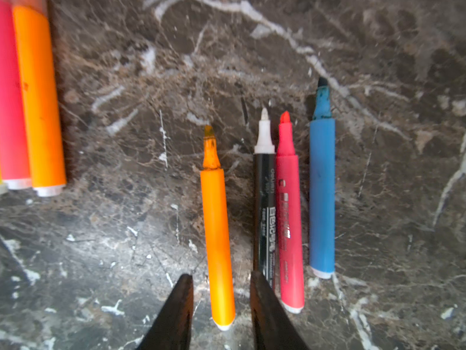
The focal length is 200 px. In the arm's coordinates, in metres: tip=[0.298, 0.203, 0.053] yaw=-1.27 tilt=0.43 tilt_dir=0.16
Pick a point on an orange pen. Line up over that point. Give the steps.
Orange pen: at (215, 211)
Going straight down, the gripper lands at: (219, 257)
Error right in the picture ~ -0.002 m
Error up in the picture ~ 0.027 m
Picture right, in the arm's axes = (cos(yaw), sin(yaw)) = (cos(-1.27), sin(-1.27)) = (0.296, -0.955)
Picture up, in the arm's axes = (-sin(yaw), cos(yaw)) = (0.955, 0.296)
Move = error right * picture right + error up * picture up = -0.002 * (0.296, -0.955) + 0.027 * (0.955, 0.296) = (0.025, 0.010) m
Goal = tip + move = (0.298, 0.203) + (0.025, 0.010) = (0.323, 0.213) m
Length of the move = sqrt(0.025**2 + 0.010**2) = 0.027 m
Lined up to begin with (within 0.02 m)? 0.027 >= 0.02, so no
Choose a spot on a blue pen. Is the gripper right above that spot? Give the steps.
Blue pen: at (322, 125)
Going straight down, the gripper lands at: (219, 257)
Error right in the picture ~ 0.065 m
Error up in the picture ~ 0.076 m
Picture right, in the arm's axes = (cos(yaw), sin(yaw)) = (cos(-1.27), sin(-1.27)) = (0.296, -0.955)
Picture up, in the arm's axes = (-sin(yaw), cos(yaw)) = (0.955, 0.296)
Move = error right * picture right + error up * picture up = 0.065 * (0.296, -0.955) + 0.076 * (0.955, 0.296) = (0.092, -0.040) m
Goal = tip + move = (0.298, 0.203) + (0.092, -0.040) = (0.390, 0.163) m
Length of the move = sqrt(0.092**2 + (-0.040)**2) = 0.100 m
Lined up (within 0.02 m)? 0.100 >= 0.02, so no
